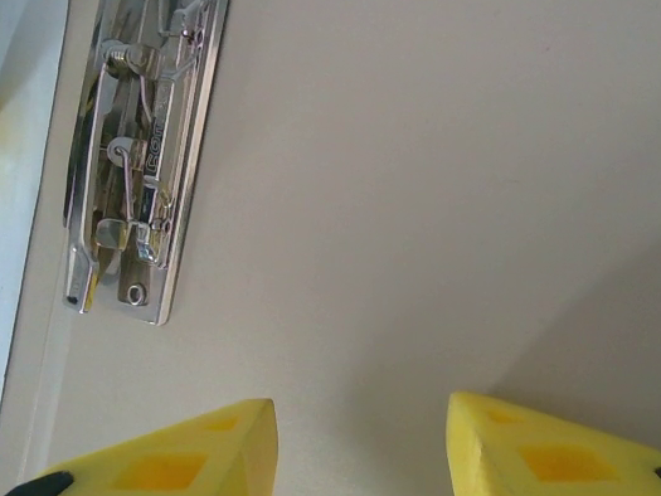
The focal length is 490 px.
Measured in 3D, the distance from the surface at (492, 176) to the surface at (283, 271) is 5.1 cm.
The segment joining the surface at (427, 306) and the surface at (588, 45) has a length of 5.6 cm.
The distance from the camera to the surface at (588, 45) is 8.3 cm.
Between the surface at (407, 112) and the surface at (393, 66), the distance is 1.1 cm.
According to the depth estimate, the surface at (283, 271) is 11.5 cm from the camera.
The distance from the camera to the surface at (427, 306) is 9.7 cm.
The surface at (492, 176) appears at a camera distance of 9.1 cm.
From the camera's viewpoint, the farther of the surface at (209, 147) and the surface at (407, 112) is the surface at (209, 147).
